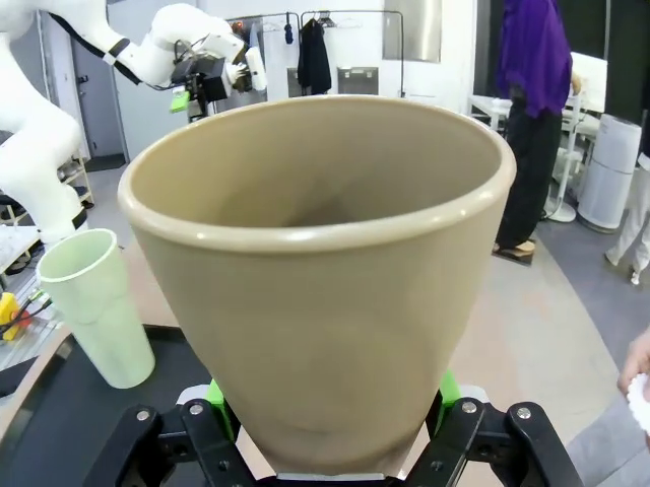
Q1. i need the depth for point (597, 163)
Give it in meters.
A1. 2.054 m, roughly.

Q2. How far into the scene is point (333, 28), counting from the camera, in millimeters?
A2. Around 3157 mm.

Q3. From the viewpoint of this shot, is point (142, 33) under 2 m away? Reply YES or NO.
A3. NO

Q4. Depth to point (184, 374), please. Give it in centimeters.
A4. Approximately 36.3 cm.

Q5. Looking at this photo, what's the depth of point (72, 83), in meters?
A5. Maybe 3.343 m.

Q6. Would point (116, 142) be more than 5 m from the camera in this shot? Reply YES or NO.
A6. NO

